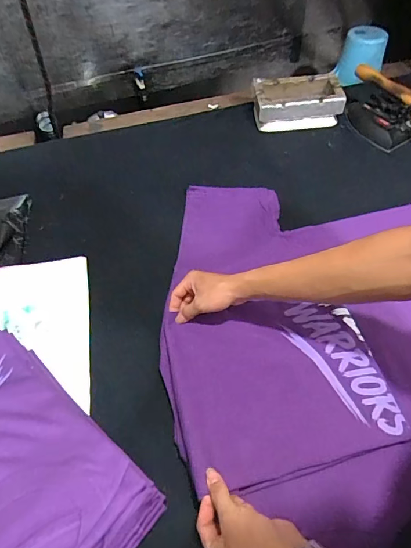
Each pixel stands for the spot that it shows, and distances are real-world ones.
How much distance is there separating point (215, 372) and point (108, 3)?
1.124 m

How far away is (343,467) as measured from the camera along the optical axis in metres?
0.524

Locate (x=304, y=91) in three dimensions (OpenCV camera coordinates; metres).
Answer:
(0.258, -0.475, 0.990)

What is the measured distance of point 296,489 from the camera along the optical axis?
1.677 feet

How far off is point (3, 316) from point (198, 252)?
0.374 meters

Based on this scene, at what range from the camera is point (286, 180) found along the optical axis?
0.977m

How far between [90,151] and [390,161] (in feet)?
2.477

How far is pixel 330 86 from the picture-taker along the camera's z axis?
98.1 centimetres

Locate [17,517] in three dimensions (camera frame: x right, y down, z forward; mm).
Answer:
(-193, 250, 391)

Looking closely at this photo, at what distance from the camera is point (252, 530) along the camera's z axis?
41.0 centimetres

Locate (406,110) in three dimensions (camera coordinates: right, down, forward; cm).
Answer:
(48.2, -39.2, 91.2)

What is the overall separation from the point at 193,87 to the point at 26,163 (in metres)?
0.736

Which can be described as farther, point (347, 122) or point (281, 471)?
point (347, 122)

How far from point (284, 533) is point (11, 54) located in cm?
136.6

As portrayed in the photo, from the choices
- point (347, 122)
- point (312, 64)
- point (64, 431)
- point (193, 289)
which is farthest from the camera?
point (312, 64)

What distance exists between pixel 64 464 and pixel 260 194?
61.9 centimetres

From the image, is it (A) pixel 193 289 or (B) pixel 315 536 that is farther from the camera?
(A) pixel 193 289

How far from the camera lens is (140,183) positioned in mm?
997

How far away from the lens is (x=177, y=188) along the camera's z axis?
1009mm

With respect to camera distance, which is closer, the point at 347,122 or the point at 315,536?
the point at 315,536

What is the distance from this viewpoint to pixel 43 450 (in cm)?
44.1

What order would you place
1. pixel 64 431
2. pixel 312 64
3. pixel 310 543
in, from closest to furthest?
pixel 310 543, pixel 64 431, pixel 312 64

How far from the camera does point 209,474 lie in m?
0.476
